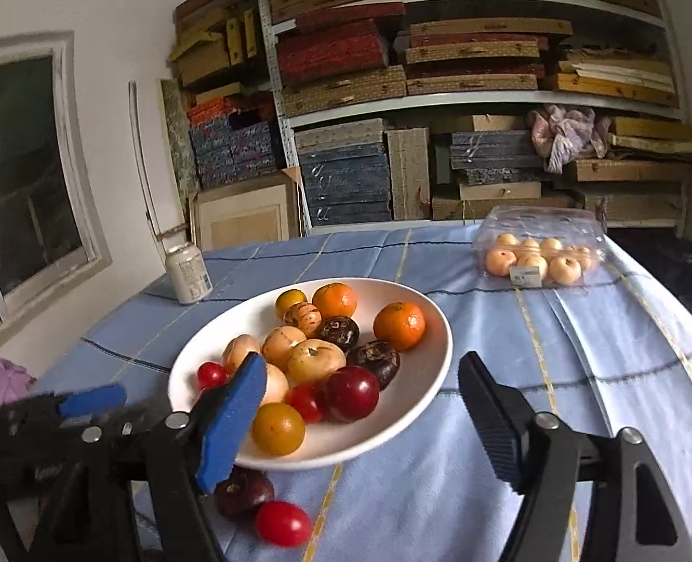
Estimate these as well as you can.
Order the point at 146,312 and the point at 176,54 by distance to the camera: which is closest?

The point at 146,312.

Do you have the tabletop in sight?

Yes.

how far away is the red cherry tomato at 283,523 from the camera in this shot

Approximately 13.7 centimetres.

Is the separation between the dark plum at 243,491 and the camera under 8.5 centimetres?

No.

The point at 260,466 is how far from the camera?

Approximately 16.2 centimetres.

